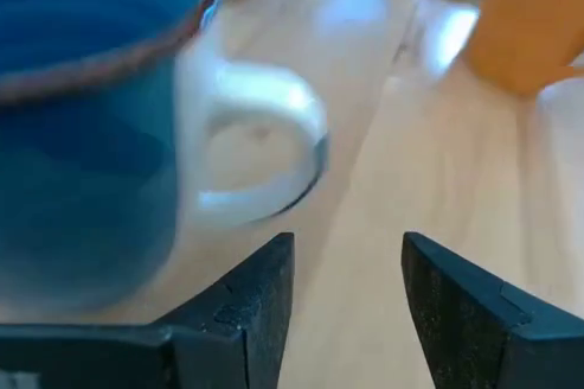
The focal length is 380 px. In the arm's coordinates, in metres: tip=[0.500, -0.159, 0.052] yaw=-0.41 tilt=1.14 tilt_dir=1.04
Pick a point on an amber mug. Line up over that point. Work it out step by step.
Amber mug: pixel (556, 21)
Spot straight below the gripper: (305, 319)
Error right in the picture ≈ 0.142 m
Error up in the picture ≈ 0.176 m
Picture right, in the arm's axes = (cos(yaw), sin(yaw)) = (cos(-0.41), sin(-0.41)) = (0.917, -0.399)
Picture up, in the arm's axes = (-sin(yaw), cos(yaw)) = (0.399, 0.917)
Move = error right · picture right + error up · picture up = 0.142 · (0.917, -0.399) + 0.176 · (0.399, 0.917) = (0.200, 0.105) m
New position = tip + move = (0.500, -0.159) + (0.200, 0.105) = (0.700, -0.054) m
Distance to move = √(0.200² + 0.105²) = 0.226 m
Lined up already (within 0.02 m)? 0.226 ≥ 0.02, so no
